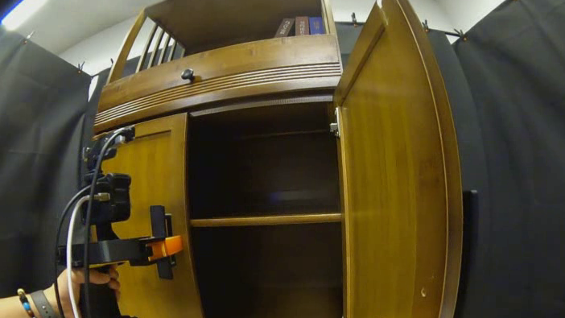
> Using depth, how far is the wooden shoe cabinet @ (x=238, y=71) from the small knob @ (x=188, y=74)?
Roughly 10.2 centimeters in a straight line.
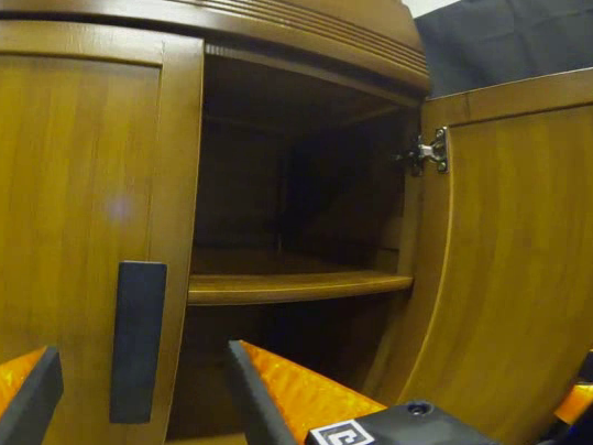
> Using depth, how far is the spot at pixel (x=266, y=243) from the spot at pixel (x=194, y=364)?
Roughly 30.3 centimeters in a straight line.
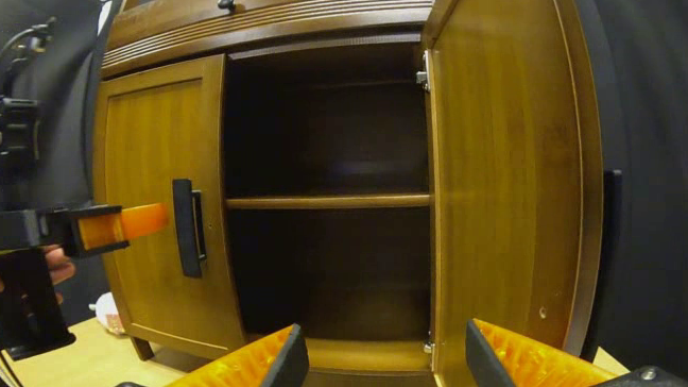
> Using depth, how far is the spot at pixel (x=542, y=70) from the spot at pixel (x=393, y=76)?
Roughly 50.2 centimeters in a straight line.
